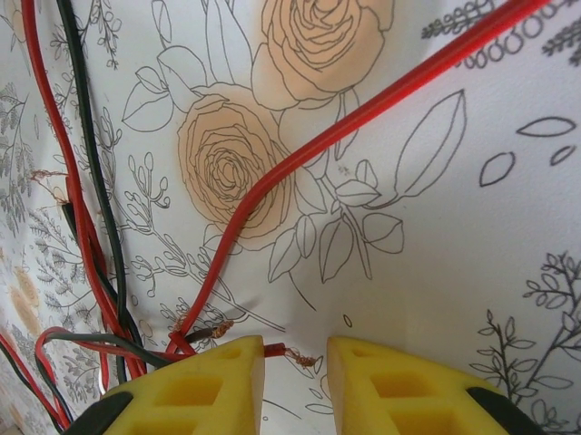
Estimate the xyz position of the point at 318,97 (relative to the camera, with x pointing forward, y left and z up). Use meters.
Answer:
(0.070, -0.005, 0.024)

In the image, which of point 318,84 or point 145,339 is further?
point 145,339

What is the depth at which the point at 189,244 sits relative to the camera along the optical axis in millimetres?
111

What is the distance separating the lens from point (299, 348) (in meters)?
0.099

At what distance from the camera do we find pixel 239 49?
0.250 ft

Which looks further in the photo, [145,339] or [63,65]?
[145,339]

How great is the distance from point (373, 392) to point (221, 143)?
65 millimetres

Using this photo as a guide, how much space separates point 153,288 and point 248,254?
58mm

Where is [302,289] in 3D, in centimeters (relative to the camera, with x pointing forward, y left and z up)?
(9.0, -0.2, -1.8)

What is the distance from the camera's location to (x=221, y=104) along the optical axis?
84 millimetres

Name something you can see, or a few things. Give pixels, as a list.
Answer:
- red cable [285, 349]

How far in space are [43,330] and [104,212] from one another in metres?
0.184

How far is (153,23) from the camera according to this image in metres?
0.087

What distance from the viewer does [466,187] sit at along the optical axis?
6.0 centimetres

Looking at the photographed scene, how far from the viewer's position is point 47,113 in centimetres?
12.3

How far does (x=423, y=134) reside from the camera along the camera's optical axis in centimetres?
6.1

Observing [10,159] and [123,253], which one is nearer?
[123,253]

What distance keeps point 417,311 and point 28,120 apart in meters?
0.164
